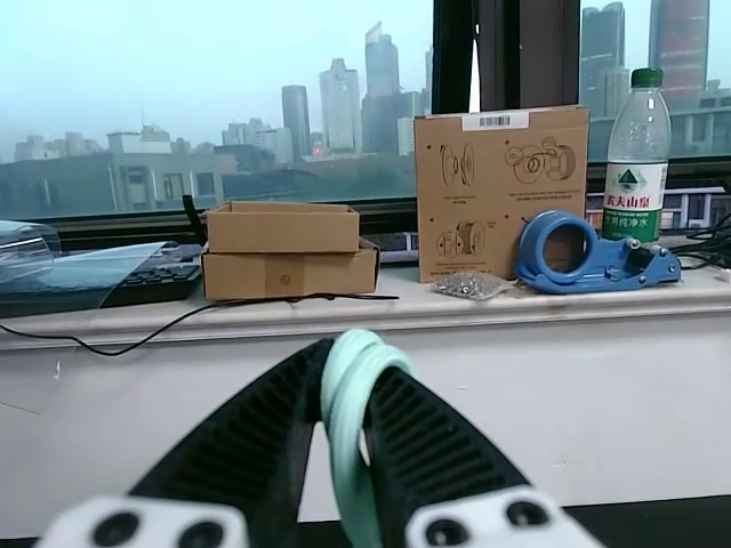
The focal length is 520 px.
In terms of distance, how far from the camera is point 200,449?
0.304 feet

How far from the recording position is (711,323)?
37.1 cm

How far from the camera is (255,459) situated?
3.66 inches

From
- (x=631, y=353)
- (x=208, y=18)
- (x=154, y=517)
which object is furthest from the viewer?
(x=208, y=18)

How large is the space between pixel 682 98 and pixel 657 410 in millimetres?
400

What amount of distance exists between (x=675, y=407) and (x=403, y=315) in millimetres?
211

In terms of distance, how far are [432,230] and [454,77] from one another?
17.8 cm

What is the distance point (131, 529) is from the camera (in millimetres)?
72

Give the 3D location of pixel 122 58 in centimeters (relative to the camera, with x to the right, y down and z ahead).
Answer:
(-29.8, -25.9, 64.8)

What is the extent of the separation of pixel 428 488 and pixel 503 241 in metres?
0.354

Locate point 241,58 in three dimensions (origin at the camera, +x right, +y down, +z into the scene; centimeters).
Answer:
(-14.9, -25.8, 64.4)

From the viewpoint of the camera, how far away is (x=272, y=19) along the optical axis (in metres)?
0.633

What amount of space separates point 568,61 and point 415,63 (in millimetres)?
226

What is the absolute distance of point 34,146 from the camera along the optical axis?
674 millimetres

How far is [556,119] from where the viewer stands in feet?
1.294

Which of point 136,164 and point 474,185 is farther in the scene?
point 136,164

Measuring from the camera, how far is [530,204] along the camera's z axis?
409mm

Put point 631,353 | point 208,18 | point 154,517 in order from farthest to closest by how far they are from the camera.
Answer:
1. point 208,18
2. point 631,353
3. point 154,517

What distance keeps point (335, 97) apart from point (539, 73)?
27.4cm

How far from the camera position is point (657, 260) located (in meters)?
0.369

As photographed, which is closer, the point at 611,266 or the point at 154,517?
the point at 154,517

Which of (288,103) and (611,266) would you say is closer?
(611,266)

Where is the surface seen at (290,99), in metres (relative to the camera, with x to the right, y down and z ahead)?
(-0.090, -0.210, 0.654)
